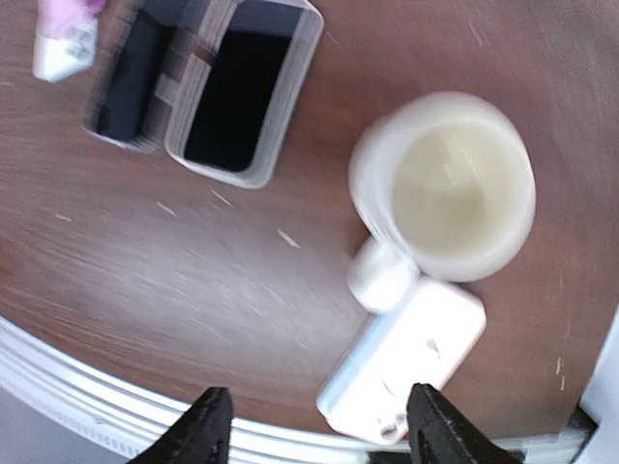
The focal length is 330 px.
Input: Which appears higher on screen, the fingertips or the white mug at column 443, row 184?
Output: The white mug at column 443, row 184
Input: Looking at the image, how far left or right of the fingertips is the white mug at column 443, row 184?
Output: Right 7.2 cm
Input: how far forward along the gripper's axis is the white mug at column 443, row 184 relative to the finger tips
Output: 11.1 cm
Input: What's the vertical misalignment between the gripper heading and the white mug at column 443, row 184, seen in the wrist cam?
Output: Up 4.0 cm
